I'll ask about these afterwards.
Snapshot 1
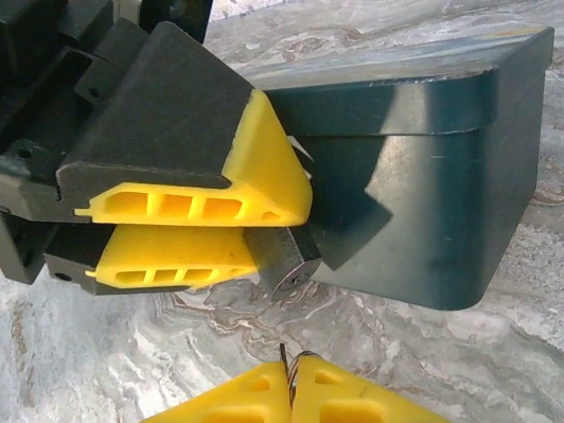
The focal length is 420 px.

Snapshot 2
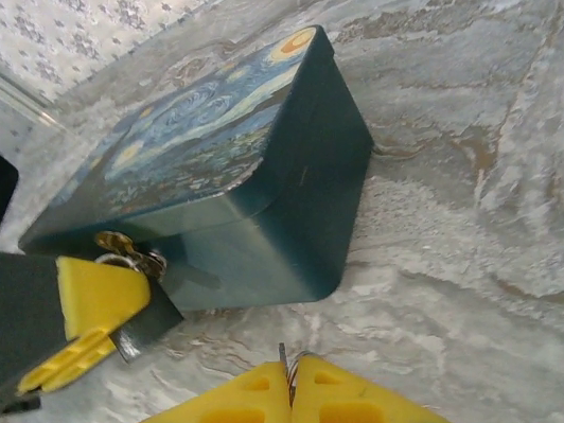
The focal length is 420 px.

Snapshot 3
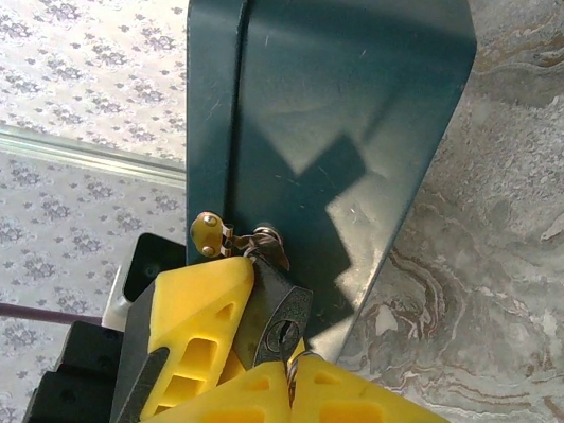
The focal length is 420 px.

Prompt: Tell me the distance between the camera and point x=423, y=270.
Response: 223 mm

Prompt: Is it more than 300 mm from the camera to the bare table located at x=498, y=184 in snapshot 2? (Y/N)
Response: N

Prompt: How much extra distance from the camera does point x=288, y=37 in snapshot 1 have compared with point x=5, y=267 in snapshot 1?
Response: 367 mm

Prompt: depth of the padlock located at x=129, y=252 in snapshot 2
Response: 180 mm

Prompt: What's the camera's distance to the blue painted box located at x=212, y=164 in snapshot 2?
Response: 150 mm

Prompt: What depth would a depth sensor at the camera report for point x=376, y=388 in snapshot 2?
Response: 74 mm

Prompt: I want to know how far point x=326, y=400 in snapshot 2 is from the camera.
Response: 71 mm

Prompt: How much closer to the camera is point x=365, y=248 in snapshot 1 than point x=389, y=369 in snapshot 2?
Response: 47 mm

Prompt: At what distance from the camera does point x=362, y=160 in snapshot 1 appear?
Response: 118 mm

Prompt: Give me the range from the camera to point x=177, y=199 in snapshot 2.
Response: 149 mm

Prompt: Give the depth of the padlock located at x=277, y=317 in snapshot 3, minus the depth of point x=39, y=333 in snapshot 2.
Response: -34 mm

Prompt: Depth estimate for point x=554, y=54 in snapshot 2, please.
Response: 215 mm

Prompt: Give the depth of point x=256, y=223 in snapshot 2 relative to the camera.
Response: 152 mm

